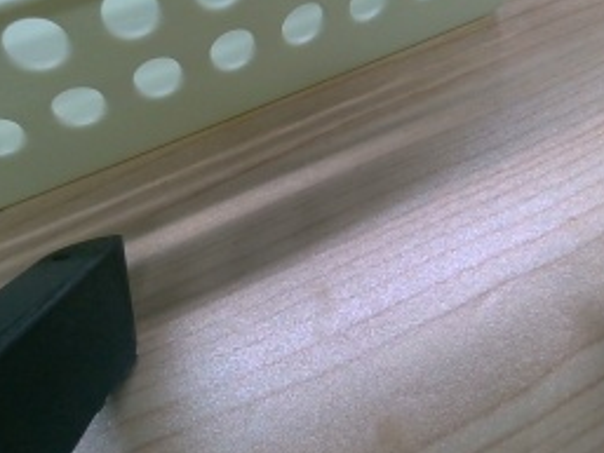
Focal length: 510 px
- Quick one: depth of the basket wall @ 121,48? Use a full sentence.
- Relative to the camera, the basket wall @ 121,48 sits at a depth of 9.0 cm.
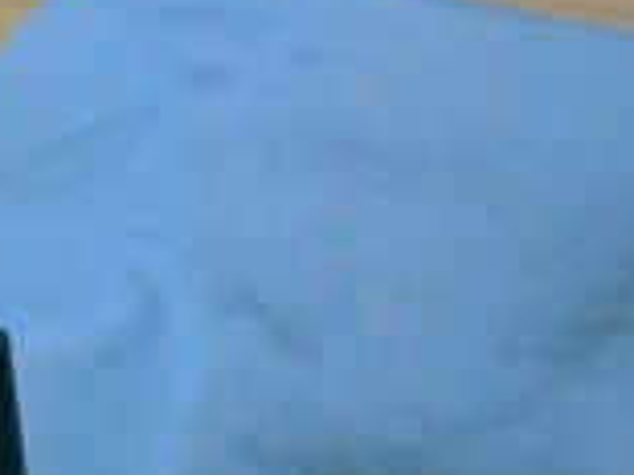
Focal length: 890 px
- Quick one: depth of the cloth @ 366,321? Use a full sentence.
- Relative to the camera, the cloth @ 366,321 sits at a depth of 12.8 cm.
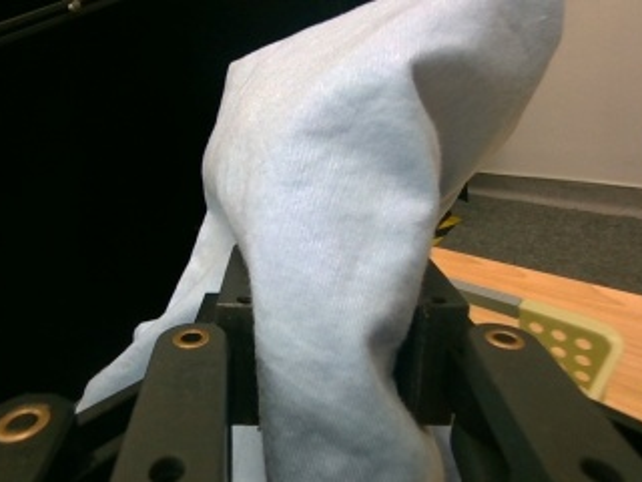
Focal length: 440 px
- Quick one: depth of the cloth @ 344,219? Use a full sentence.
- Relative to the camera, the cloth @ 344,219 sits at a depth of 7.0 cm.
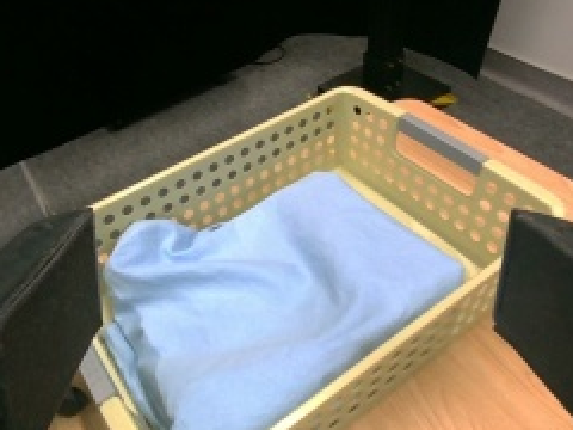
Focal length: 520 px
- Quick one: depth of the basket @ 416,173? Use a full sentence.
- Relative to the camera, the basket @ 416,173 sits at a depth of 42.4 cm.
